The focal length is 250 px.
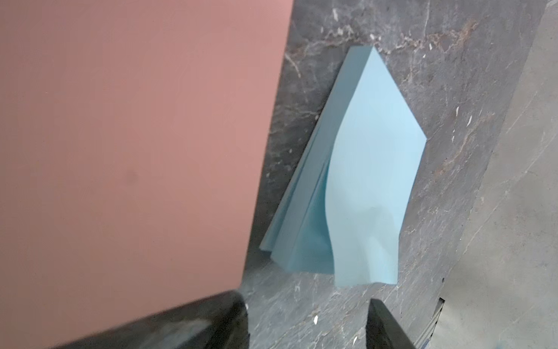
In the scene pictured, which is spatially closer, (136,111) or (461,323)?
(136,111)

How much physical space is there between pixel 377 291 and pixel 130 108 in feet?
0.653

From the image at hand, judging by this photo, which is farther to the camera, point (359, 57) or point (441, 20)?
point (441, 20)

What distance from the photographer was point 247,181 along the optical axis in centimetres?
6.2

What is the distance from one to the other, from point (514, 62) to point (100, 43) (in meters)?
0.386

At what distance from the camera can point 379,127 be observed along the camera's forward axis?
0.098 m

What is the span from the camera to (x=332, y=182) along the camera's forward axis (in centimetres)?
8.5

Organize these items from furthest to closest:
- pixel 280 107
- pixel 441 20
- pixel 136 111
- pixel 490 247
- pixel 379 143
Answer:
pixel 490 247
pixel 441 20
pixel 379 143
pixel 280 107
pixel 136 111

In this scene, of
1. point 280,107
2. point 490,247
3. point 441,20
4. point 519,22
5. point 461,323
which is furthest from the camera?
point 461,323

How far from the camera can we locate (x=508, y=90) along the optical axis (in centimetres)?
28.4

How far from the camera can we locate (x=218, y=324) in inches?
3.53

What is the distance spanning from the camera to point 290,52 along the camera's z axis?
7.4cm

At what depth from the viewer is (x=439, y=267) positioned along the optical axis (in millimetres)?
331

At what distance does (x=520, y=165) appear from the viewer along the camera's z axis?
36.2 centimetres

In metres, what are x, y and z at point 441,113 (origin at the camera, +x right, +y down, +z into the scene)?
(0.113, -0.039, 0.164)

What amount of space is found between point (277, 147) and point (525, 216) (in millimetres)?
486

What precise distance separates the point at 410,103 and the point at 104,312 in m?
0.143

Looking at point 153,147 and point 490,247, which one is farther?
point 490,247

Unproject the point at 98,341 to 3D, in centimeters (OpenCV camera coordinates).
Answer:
(-4.3, 3.7, 6.6)

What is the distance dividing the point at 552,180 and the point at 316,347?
1.439 feet

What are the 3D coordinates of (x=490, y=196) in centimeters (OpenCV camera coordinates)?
(36.1, 3.5, 39.4)

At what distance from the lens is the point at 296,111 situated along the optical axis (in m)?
0.082

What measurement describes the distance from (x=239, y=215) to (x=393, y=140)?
77 millimetres
